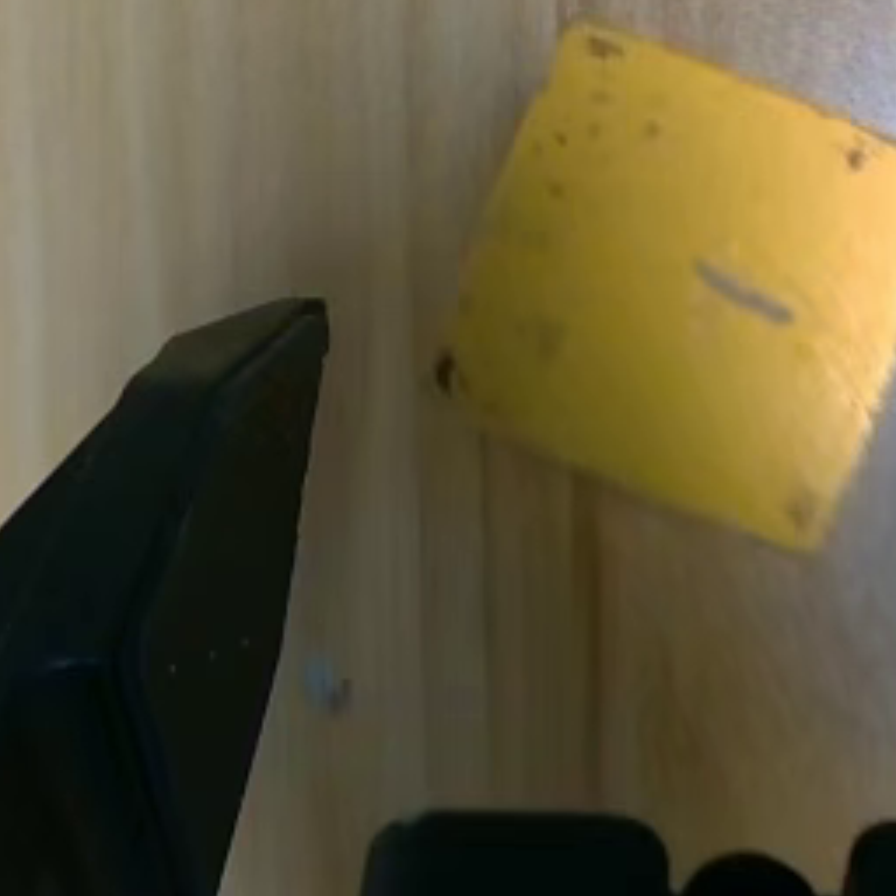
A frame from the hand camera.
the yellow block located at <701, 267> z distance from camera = 12.4 cm.
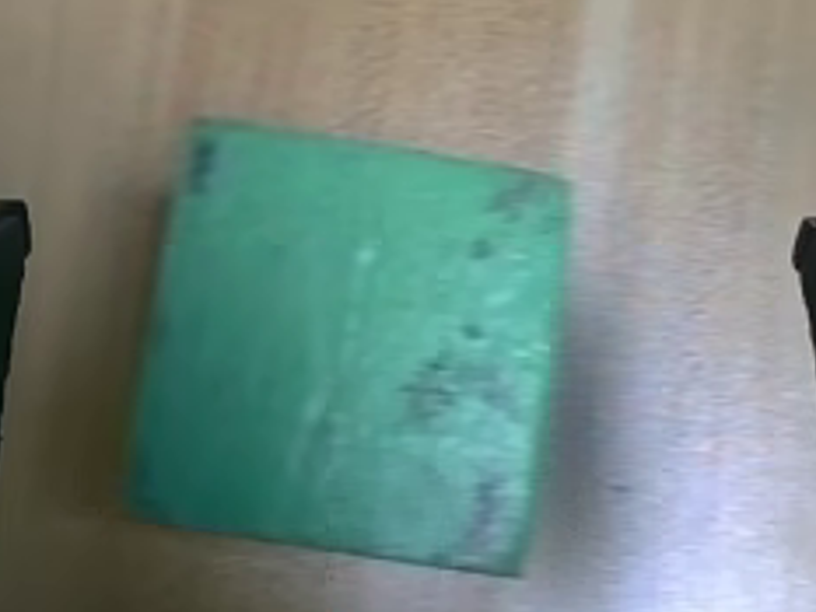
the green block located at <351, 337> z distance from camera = 13.7 cm.
